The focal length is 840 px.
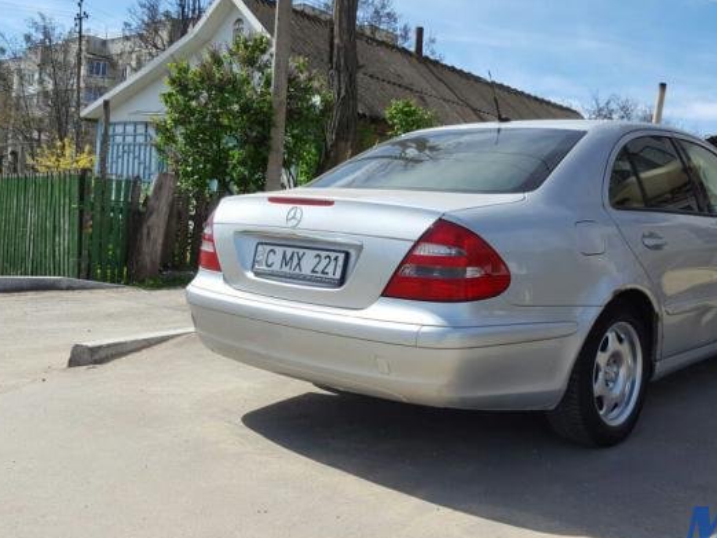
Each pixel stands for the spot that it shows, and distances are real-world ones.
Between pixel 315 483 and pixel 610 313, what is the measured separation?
4.81 feet

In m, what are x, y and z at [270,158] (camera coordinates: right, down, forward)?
(-0.98, -1.24, 9.55)

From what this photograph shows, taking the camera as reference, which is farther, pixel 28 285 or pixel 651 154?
pixel 28 285

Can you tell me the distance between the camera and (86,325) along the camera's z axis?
7522mm

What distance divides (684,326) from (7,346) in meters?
4.86

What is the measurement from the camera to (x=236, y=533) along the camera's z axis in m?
2.95

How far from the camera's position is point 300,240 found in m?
3.61

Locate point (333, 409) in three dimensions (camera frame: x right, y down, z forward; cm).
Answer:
(-13, 74, 445)

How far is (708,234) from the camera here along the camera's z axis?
4.43 metres

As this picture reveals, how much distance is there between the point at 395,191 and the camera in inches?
149

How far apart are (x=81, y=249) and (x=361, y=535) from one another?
27.0ft

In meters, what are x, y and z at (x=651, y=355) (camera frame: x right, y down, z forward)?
(1.42, 0.42, 3.99)

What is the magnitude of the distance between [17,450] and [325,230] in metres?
1.72

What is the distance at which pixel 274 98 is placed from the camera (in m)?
9.25

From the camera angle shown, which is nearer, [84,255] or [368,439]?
[368,439]

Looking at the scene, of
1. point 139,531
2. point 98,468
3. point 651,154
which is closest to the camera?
point 139,531

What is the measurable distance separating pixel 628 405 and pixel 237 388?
7.20 ft

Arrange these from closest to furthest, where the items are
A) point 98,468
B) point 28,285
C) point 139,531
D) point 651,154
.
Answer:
point 139,531 → point 98,468 → point 651,154 → point 28,285

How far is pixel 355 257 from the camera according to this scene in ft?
11.1

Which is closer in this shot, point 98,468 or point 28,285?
point 98,468

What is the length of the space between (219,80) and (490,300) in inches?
323

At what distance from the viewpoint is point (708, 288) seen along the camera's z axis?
4.39 meters

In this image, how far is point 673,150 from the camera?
180 inches
